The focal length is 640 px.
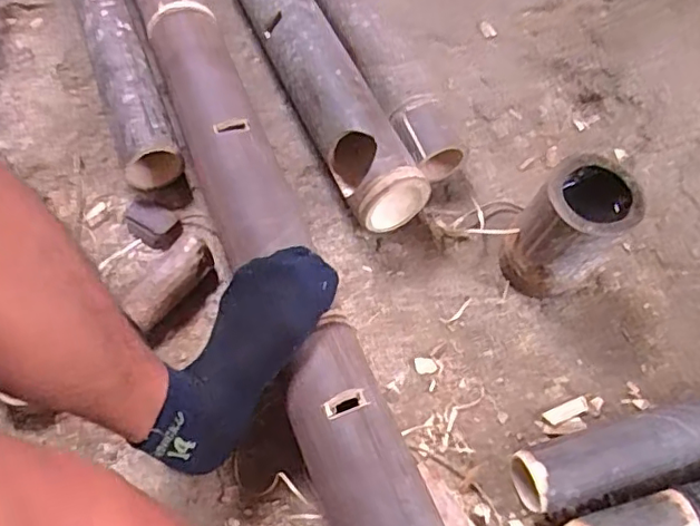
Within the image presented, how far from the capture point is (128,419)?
1.569ft

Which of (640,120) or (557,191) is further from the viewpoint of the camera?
(640,120)

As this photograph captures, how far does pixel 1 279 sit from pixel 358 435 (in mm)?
304

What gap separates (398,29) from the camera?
838mm

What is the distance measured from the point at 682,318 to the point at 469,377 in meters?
0.253

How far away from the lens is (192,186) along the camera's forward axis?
78.0cm

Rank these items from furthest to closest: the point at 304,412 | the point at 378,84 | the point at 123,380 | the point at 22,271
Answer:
the point at 378,84, the point at 304,412, the point at 123,380, the point at 22,271

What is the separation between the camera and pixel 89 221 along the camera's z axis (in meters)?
0.739

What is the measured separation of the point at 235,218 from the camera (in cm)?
65.6

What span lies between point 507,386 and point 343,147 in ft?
1.025

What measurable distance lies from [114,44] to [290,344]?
0.496 metres

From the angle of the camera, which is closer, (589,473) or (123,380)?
(123,380)

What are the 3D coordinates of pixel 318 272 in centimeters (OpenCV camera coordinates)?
(-2.8, 0.8, 56.7)

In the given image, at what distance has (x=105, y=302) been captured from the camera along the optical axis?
1.407 feet

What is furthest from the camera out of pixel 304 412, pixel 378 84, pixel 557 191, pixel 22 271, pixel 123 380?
pixel 378 84

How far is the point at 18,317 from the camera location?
35.5cm

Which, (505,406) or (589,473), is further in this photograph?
(505,406)

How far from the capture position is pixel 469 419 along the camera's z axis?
646 mm

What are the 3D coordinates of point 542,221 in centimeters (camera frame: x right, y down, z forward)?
(18.9, -4.1, 63.4)

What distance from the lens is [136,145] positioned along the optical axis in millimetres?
739

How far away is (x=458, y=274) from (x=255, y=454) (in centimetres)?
29.4

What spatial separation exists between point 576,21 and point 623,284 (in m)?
0.434

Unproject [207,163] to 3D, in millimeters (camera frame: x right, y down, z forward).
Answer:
(-146, -103, 663)
